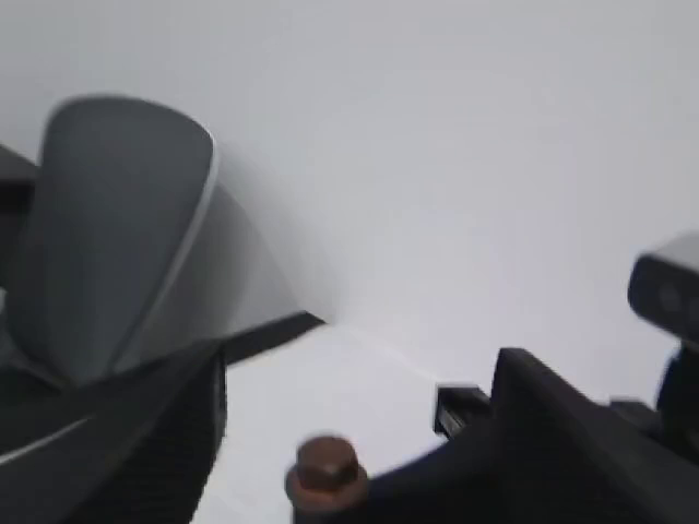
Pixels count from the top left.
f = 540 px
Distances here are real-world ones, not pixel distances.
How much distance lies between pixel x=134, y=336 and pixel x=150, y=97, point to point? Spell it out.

eighteen inches

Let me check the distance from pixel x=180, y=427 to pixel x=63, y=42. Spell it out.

forty-nine inches

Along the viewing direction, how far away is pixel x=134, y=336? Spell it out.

thirty-one inches

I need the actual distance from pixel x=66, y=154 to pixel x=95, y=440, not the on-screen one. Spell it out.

forty inches

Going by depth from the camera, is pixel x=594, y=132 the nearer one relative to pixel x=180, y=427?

no

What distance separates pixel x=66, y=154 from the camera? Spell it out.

thirty-eight inches

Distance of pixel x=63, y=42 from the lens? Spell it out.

forty-four inches

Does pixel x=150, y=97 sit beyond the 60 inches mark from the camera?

no

